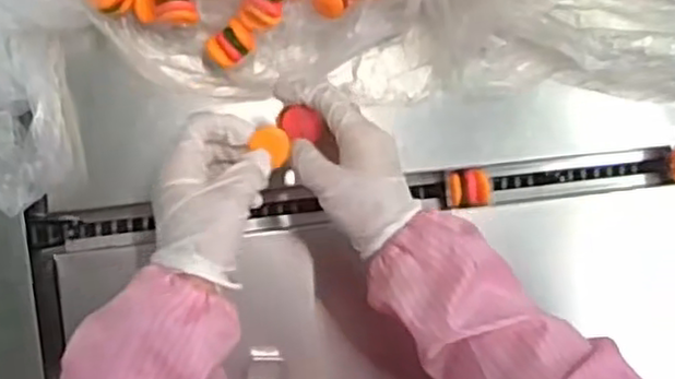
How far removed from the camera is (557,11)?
63.1cm

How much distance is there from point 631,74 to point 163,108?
37.9cm

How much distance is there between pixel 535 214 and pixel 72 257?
6.217 ft

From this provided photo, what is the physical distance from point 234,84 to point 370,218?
0.174 meters

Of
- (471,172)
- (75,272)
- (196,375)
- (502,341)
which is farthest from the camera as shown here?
(471,172)

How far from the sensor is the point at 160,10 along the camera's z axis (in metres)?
0.547

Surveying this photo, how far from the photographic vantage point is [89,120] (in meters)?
0.585

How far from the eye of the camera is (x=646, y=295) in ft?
7.634

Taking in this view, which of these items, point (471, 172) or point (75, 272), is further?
point (471, 172)

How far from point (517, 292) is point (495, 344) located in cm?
5.2

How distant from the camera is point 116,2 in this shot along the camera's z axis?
1.738 feet

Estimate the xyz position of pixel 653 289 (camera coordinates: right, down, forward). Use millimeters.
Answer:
(963, 309, 2299)

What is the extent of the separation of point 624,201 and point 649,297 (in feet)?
1.310

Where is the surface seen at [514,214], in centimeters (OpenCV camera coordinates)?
(53.1, 7.7, 224.9)

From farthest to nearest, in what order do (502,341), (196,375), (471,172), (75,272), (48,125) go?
(471,172) > (75,272) > (48,125) > (502,341) > (196,375)

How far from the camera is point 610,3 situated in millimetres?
636

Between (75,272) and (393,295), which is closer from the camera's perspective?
(393,295)

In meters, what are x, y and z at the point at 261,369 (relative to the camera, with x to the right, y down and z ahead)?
(-0.061, 0.144, 0.578)

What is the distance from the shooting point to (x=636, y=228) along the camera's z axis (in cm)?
234.0

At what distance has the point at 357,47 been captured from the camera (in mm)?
589

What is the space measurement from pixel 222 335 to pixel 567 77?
0.381m

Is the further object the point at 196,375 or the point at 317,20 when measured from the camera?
the point at 317,20

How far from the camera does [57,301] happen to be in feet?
1.839
